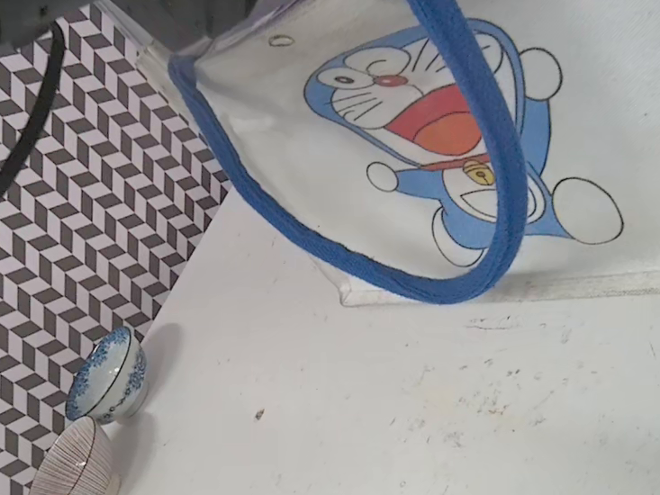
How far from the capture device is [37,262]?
0.680m

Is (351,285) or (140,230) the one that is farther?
(140,230)

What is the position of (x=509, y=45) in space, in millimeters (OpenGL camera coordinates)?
(68, 73, -286)

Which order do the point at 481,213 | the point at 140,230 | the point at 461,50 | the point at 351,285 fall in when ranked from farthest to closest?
the point at 140,230
the point at 351,285
the point at 481,213
the point at 461,50

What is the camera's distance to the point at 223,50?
30.4 centimetres

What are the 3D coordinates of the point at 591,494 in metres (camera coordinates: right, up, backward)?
(0.118, -0.109, -0.294)

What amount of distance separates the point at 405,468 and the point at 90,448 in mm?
307

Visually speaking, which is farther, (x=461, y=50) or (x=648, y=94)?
(x=648, y=94)

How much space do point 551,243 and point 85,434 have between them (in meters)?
0.441

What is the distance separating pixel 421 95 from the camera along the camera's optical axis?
31.7 cm

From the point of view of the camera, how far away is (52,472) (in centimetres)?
54.6

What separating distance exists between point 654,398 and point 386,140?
17.3cm

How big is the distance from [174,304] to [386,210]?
0.392 metres

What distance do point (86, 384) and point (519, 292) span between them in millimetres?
456

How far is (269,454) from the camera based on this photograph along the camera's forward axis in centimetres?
43.8

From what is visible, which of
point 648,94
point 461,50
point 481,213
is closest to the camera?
point 461,50

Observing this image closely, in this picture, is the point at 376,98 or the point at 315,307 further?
the point at 315,307

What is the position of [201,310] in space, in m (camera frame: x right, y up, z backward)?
(-0.142, -0.065, -0.656)

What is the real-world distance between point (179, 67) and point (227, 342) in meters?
0.313

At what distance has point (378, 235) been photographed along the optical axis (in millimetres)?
411

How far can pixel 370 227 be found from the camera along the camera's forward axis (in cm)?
40.7

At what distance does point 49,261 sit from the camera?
69.1 centimetres

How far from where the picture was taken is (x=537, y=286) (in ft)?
1.284
